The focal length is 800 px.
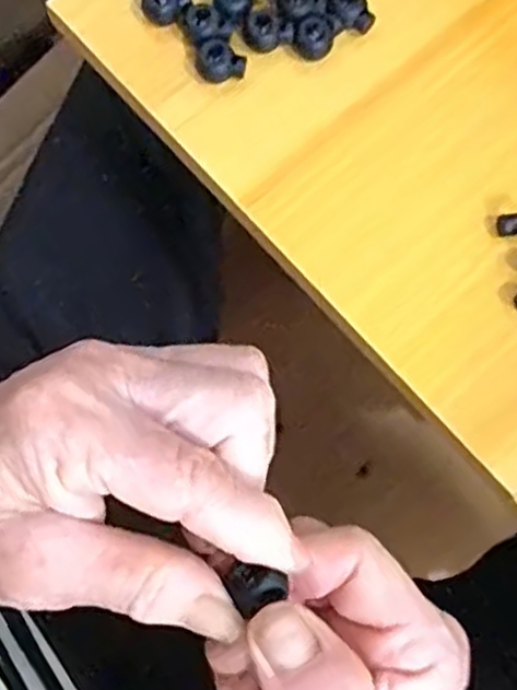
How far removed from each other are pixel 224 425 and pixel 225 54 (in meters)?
0.20

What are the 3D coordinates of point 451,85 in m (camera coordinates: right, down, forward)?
(0.086, -0.115, 0.361)

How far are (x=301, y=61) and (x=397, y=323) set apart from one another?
0.413 ft

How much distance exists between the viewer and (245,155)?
1.143 feet

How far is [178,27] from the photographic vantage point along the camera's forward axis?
362 mm

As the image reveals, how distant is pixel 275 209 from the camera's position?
1.125ft

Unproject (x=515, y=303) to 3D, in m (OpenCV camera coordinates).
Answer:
(0.108, -0.017, 0.338)

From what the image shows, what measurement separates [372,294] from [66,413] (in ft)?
0.57

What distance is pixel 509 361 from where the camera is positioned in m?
0.33

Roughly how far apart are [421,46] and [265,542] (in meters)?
0.26

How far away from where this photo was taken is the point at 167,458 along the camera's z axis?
200mm

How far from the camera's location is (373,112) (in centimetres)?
35.5

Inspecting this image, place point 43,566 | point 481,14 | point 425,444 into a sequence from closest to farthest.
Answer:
1. point 43,566
2. point 425,444
3. point 481,14

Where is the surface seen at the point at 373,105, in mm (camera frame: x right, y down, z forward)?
(50, -105, 356)

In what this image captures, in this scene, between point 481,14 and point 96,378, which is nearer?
point 96,378

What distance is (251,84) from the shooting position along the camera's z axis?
0.36m

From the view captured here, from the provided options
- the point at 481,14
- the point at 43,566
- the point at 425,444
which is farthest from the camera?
the point at 481,14

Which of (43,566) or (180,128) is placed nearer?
(43,566)

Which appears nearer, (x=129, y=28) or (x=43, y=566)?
(x=43, y=566)

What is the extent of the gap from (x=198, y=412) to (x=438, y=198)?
0.18 meters

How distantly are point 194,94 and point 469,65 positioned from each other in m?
0.12

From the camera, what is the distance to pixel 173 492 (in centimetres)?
19.8

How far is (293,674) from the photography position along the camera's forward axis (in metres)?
0.20
